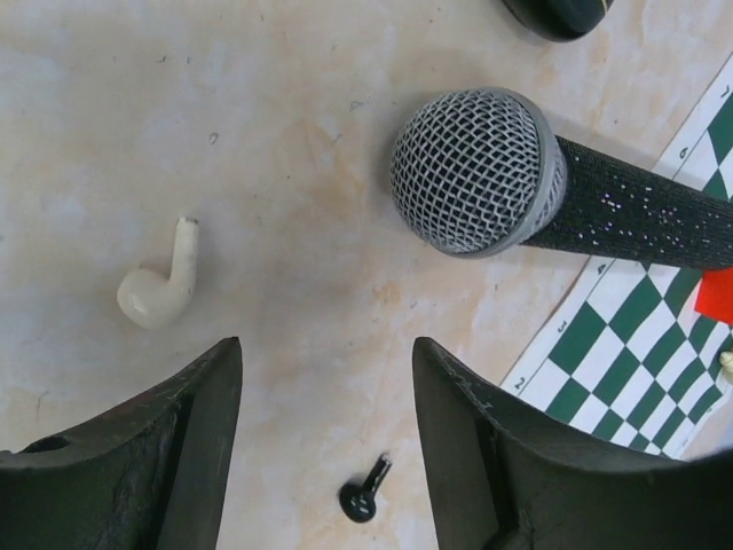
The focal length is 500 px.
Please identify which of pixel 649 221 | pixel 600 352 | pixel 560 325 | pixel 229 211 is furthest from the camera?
pixel 600 352

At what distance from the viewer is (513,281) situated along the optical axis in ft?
0.764

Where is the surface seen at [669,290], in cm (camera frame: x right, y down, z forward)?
(19.2, 1.0, 32.3)

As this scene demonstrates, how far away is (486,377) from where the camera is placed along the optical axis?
25.2cm

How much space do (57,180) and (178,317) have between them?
51 mm

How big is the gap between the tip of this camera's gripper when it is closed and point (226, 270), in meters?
0.039

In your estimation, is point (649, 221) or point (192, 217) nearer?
point (192, 217)

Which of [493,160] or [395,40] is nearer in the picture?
[493,160]

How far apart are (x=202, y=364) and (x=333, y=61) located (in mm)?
94

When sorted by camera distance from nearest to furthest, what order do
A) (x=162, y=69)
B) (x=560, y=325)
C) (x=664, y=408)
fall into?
1. (x=162, y=69)
2. (x=560, y=325)
3. (x=664, y=408)

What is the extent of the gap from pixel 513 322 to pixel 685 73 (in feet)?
0.476

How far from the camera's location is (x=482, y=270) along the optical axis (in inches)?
8.57

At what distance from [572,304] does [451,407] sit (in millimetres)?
189

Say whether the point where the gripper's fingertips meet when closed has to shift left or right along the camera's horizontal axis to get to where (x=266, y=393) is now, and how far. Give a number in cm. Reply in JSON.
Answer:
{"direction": "left", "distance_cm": 2.5}

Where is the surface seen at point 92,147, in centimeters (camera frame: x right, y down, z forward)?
(-6.8, -3.2, 11.8)

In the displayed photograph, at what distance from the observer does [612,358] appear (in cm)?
31.7

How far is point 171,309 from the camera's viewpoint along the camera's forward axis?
142 mm

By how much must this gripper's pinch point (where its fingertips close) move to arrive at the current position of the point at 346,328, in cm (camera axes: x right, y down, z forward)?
(0.4, -0.1, 3.9)

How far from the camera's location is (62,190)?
118 millimetres

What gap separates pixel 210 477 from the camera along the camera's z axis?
10.5 cm

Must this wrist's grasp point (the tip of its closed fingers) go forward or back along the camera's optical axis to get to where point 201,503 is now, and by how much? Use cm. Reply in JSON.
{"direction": "back", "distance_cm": 5.0}

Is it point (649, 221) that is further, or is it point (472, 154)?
point (649, 221)

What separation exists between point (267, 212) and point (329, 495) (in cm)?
13.7

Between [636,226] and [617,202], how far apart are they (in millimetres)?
22

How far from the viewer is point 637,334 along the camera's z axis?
0.323 metres

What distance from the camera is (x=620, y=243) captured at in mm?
197

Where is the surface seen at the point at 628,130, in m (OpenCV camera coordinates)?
(0.122, -0.068, 0.237)
